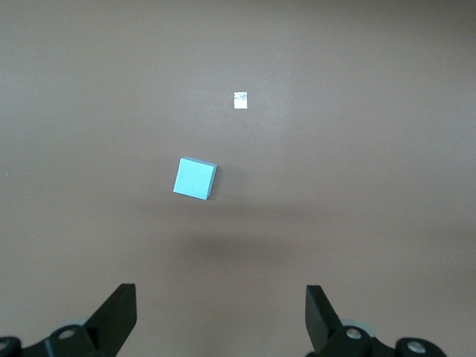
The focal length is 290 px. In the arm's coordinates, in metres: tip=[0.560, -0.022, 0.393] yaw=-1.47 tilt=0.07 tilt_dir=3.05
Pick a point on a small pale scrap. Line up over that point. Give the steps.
Small pale scrap: pixel (240, 96)
Going straight down, the gripper lands at: (237, 181)
Error right in the image: about 0.008 m
Error up in the image: about 0.162 m
Image right, in the arm's axes = (cos(yaw), sin(yaw)) = (cos(-1.47), sin(-1.47)) = (0.101, -0.995)
Image up, in the arm's axes = (-sin(yaw), cos(yaw)) = (0.995, 0.101)
Move = error right * image right + error up * image up = 0.008 * (0.101, -0.995) + 0.162 * (0.995, 0.101) = (0.162, 0.008) m
New position = tip + move = (0.560, -0.022) + (0.162, 0.008) = (0.722, -0.014) m
Distance to move = sqrt(0.162^2 + 0.008^2) = 0.162 m
Lined up to begin with (within 0.02 m)? 0.162 >= 0.02, so no
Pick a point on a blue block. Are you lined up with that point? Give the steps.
Blue block: pixel (195, 175)
Going straight down, the gripper lands at: (237, 181)
Error right in the image: about -0.071 m
Error up in the image: about 0.022 m
Image right, in the arm's axes = (cos(yaw), sin(yaw)) = (cos(-1.47), sin(-1.47)) = (0.101, -0.995)
Image up, in the arm's axes = (-sin(yaw), cos(yaw)) = (0.995, 0.101)
Move = error right * image right + error up * image up = -0.071 * (0.101, -0.995) + 0.022 * (0.995, 0.101) = (0.015, 0.073) m
New position = tip + move = (0.560, -0.022) + (0.015, 0.073) = (0.575, 0.051) m
Distance to move = sqrt(0.015^2 + 0.073^2) = 0.075 m
Lined up (within 0.02 m)? 0.075 >= 0.02, so no
